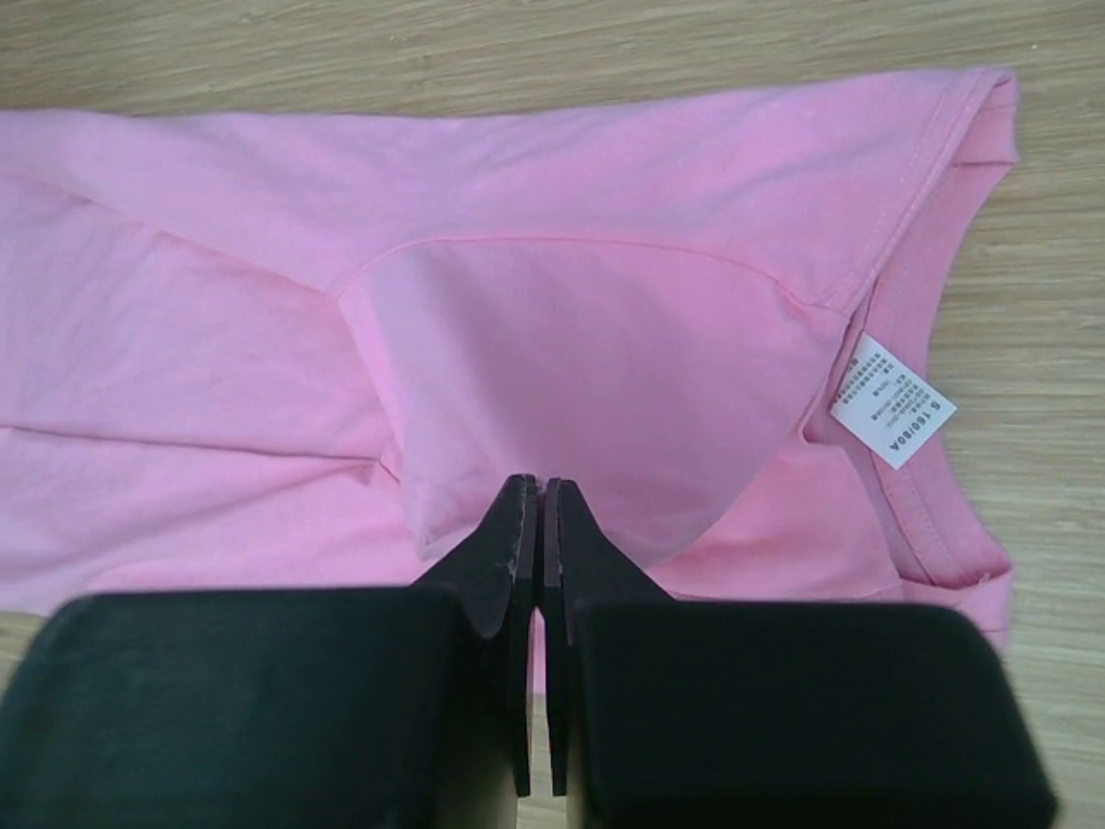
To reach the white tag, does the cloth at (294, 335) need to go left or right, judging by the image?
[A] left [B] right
B
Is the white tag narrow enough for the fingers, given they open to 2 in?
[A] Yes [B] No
A
